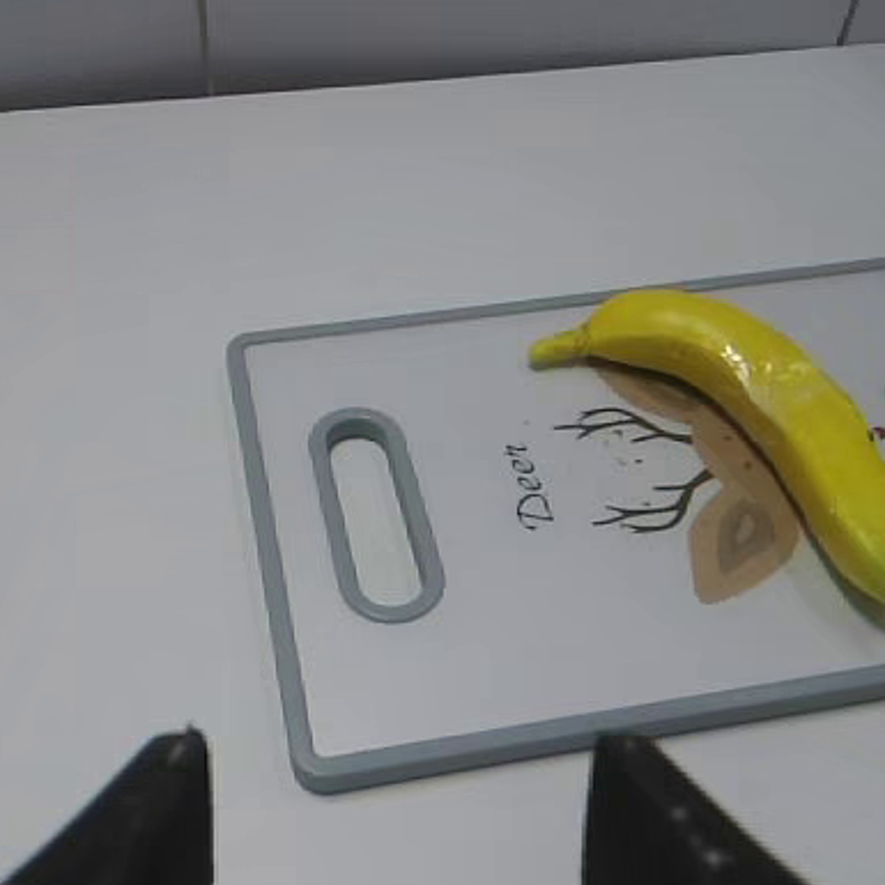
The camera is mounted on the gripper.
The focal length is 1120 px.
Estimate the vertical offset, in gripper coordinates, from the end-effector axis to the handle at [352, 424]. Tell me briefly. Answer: You'd move 0.058 m down.
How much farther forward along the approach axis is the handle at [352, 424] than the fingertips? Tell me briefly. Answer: About 0.368 m, forward only.
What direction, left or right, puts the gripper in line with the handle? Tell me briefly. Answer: I'd say left.
